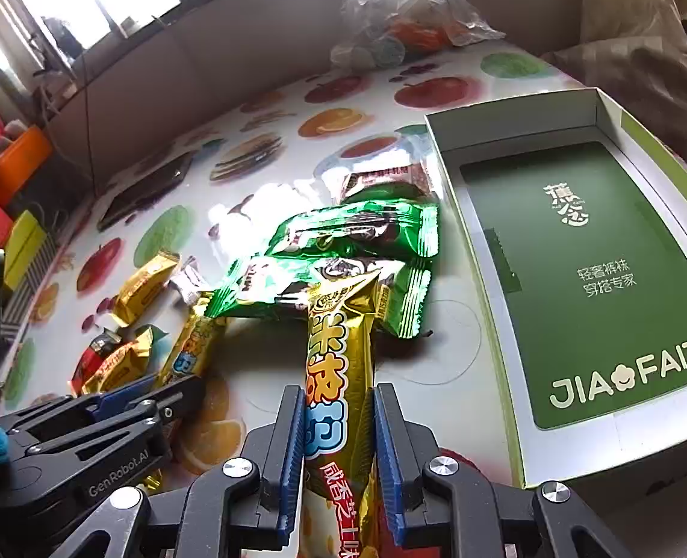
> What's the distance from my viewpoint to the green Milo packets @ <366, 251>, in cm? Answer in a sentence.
It's roughly 22.1 cm from the lens.
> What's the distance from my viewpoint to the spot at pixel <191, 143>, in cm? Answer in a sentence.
It's roughly 52.4 cm from the lens.
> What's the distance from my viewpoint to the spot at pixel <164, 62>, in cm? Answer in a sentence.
It's roughly 51.6 cm from the lens.
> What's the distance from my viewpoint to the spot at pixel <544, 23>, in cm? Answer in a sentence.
It's roughly 48.1 cm from the lens.
